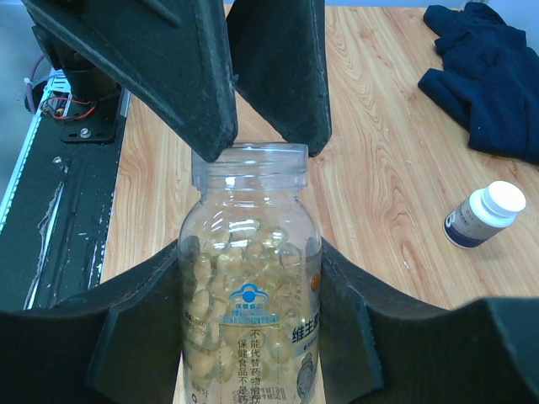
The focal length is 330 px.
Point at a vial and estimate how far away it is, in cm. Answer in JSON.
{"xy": [491, 209], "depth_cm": 35.0}
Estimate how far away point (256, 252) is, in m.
0.096
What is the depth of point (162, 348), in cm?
9.9
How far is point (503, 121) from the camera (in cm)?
48.6
